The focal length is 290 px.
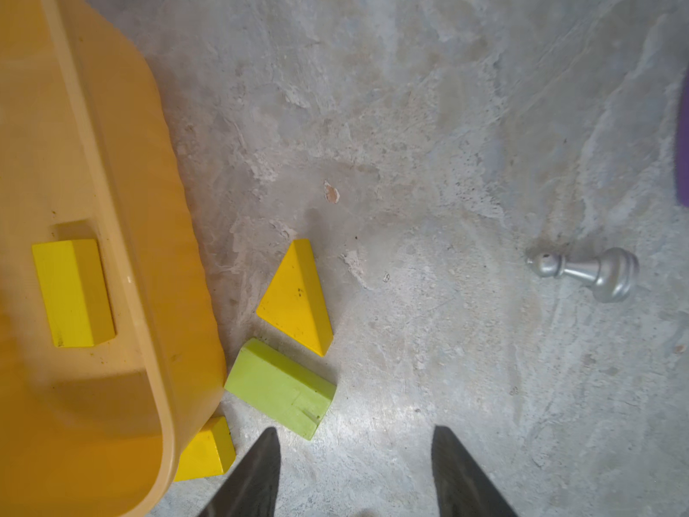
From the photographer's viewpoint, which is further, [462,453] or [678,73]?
[678,73]

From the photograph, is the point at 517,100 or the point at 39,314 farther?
the point at 39,314

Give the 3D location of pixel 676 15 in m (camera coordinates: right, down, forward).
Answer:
(0.154, -0.104, 0.134)

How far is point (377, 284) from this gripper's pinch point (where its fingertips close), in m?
0.087

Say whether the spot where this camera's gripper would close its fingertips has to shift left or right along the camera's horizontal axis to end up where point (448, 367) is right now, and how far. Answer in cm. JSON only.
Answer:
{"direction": "right", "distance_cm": 5.7}

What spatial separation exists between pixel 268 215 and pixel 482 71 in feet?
0.443

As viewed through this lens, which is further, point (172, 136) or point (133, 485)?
point (172, 136)

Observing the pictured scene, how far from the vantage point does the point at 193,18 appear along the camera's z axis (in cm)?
17.1

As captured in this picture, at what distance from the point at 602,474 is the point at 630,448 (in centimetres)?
2.1

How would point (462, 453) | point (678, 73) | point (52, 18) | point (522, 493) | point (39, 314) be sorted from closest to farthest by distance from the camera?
1. point (462, 453)
2. point (52, 18)
3. point (678, 73)
4. point (522, 493)
5. point (39, 314)

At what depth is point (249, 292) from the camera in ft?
0.596

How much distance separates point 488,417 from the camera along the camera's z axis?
0.164m

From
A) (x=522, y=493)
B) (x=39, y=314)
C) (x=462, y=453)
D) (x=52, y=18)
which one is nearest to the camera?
(x=462, y=453)

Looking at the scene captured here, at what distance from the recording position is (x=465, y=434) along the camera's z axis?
0.549 ft

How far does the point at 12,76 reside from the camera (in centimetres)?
18.5

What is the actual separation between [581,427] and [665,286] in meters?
0.084

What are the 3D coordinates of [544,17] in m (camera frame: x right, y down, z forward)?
(0.097, -0.109, 0.143)

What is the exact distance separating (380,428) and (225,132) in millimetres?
190

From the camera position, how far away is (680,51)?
13.4 centimetres

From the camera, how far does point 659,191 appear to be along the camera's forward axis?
14.0 centimetres

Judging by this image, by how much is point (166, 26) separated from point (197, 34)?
0.062ft

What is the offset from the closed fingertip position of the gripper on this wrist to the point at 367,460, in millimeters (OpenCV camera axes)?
(10, 65, 87)

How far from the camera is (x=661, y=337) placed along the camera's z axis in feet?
0.478

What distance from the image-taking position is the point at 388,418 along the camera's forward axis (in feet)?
0.572

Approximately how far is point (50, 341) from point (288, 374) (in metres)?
0.171

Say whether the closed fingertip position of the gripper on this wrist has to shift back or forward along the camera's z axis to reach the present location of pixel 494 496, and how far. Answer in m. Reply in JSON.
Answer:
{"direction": "back", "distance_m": 0.032}

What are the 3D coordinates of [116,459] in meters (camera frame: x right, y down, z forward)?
(-0.137, 0.113, 0.175)
